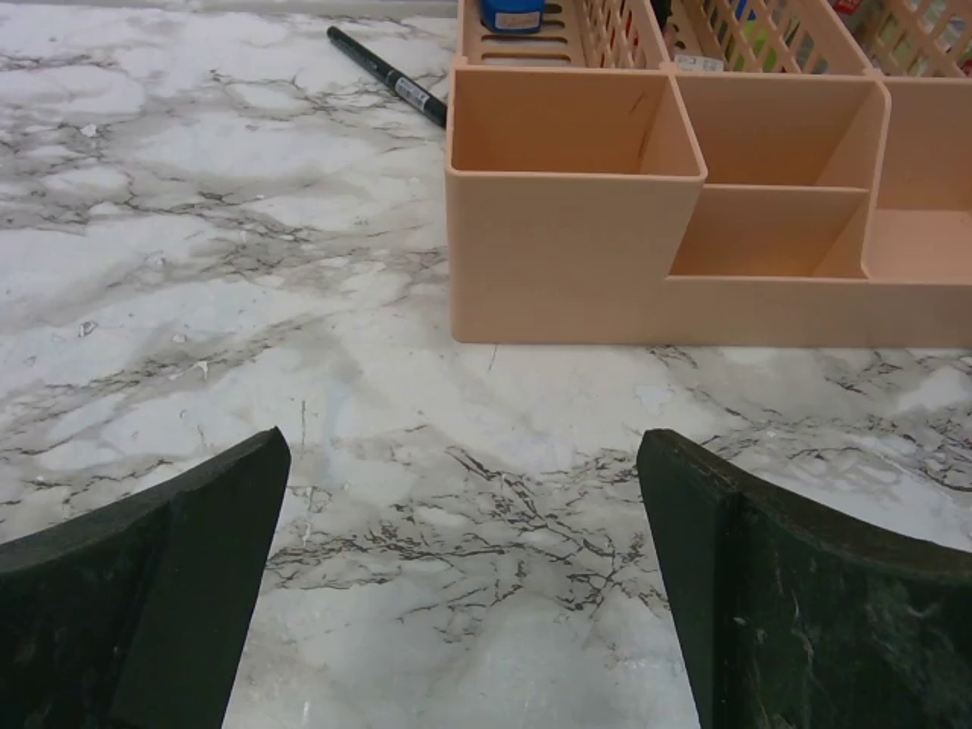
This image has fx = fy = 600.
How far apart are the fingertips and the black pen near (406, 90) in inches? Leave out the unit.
10.9

